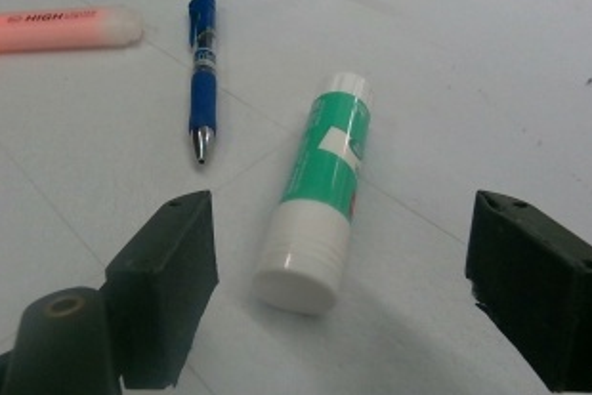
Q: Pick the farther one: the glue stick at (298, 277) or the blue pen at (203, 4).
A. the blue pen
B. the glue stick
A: A
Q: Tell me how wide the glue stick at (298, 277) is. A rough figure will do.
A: 22 millimeters.
